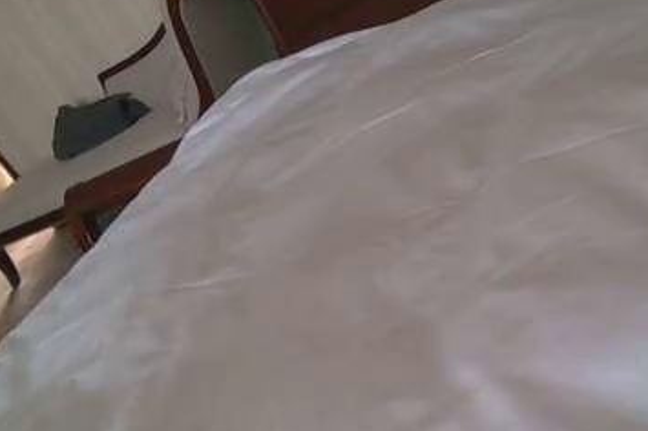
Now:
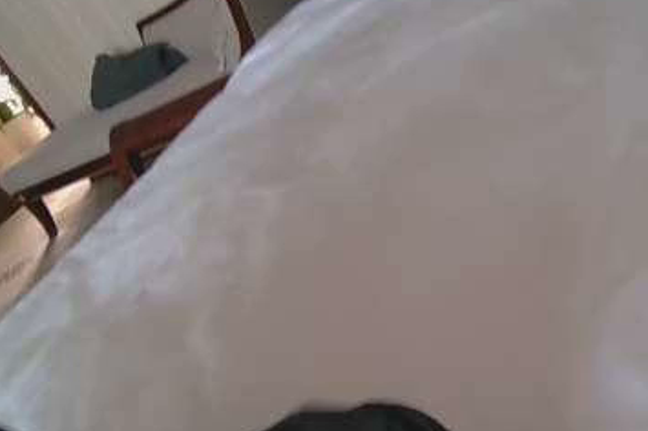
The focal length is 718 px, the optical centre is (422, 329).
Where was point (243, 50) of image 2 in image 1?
[199, 109]
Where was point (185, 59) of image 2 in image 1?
[147, 109]
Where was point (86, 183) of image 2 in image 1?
[50, 231]
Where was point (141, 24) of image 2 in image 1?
[103, 76]
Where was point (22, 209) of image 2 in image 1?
out of view
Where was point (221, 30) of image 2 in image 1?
[181, 84]
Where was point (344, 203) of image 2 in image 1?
[257, 300]
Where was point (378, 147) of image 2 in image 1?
[294, 241]
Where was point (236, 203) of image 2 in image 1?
[164, 292]
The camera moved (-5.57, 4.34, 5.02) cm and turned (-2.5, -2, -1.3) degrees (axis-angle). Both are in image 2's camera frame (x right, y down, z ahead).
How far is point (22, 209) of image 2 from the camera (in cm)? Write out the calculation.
Same point in image 1: out of view, so can't triangulate
Estimated depth ≈ 449.3 cm
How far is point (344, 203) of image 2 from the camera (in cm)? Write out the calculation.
Same point in image 1: (257, 300)
Lens distortion: small
Without the rotation = (257, 300) rotated by (2.5, 2, 1.3) degrees = (284, 265)
Disparity in y = 265 - 203 = 62 px
Pixels from centre = 265 - 329 = -64 px
Depth = (focal length · move down - pixels from centre · move ahead) / disparity = (718 · 4.34 - (-64) · 5.02) / 62 = (3116.12 - (-321.28)) / 62 = 3437.4 / 62 = 55.4 cm
